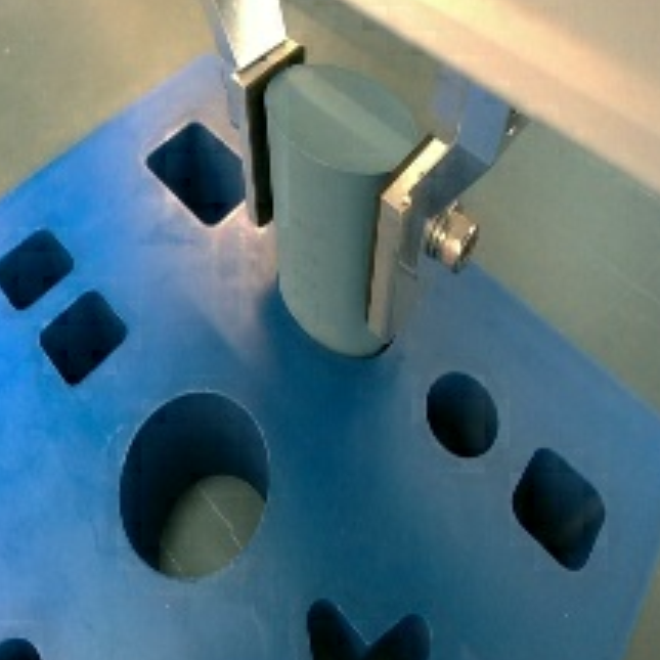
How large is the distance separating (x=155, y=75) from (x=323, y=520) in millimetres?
260

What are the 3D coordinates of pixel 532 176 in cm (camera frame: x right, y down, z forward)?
(11.5, -6.6, 28.0)

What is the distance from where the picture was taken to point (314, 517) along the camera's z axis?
135 millimetres

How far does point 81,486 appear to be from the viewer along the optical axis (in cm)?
13.4

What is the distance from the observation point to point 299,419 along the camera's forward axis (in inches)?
5.86

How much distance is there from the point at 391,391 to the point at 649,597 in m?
0.118

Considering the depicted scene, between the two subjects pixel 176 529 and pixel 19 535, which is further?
pixel 176 529

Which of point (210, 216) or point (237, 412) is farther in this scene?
point (210, 216)

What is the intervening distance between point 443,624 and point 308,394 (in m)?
0.063

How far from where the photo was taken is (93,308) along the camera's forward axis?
6.67 inches

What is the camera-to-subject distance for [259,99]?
0.126 meters

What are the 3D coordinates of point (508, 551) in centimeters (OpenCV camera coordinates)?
(5.0, 4.7, 13.5)

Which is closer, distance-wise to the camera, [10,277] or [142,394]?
[142,394]

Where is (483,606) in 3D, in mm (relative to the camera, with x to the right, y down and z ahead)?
(41, 55, 128)

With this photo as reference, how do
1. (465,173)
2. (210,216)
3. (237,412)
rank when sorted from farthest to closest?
(210,216) → (237,412) → (465,173)

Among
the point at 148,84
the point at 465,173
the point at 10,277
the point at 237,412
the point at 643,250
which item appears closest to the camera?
the point at 465,173

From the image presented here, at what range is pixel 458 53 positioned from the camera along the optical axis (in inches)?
3.26

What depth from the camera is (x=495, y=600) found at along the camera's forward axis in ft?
0.423

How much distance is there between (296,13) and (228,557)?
0.284 metres

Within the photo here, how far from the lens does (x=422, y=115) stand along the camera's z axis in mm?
300

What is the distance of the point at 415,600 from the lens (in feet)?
0.419

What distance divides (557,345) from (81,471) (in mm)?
157
